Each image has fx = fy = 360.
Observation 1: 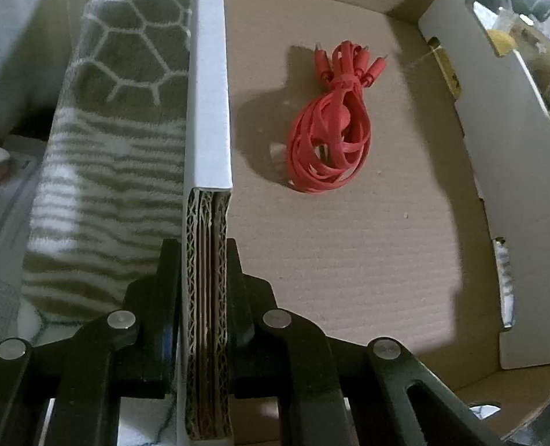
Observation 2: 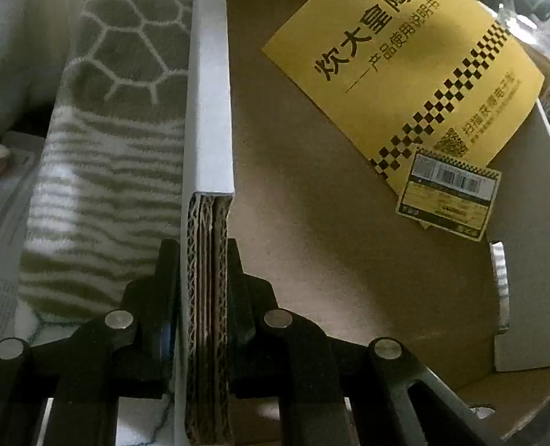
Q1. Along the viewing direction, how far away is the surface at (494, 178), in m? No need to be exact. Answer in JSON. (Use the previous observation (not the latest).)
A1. {"answer_m": 0.19}

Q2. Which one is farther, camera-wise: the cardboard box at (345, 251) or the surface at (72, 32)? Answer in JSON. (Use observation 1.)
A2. {"answer": "surface at (72, 32)"}

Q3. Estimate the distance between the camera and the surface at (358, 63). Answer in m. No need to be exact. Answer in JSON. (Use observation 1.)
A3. {"answer_m": 0.16}

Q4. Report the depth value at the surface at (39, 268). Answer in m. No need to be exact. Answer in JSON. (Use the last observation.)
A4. {"answer_m": 0.12}

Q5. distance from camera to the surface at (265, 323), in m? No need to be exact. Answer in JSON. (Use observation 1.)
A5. {"answer_m": 0.08}

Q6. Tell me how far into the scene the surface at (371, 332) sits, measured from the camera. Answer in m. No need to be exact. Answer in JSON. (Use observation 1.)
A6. {"answer_m": 0.15}

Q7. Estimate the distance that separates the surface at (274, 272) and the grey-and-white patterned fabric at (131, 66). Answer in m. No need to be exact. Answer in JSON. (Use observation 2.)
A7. {"answer_m": 0.12}

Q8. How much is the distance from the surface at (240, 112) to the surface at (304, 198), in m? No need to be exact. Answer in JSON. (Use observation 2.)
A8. {"answer_m": 0.05}

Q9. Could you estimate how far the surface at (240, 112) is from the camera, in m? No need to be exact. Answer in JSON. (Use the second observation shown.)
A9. {"answer_m": 0.16}

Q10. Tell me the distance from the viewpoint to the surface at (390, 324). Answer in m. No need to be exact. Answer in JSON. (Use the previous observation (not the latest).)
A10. {"answer_m": 0.15}

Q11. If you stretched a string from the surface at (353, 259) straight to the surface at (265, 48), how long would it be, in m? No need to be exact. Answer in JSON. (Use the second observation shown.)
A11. {"answer_m": 0.11}

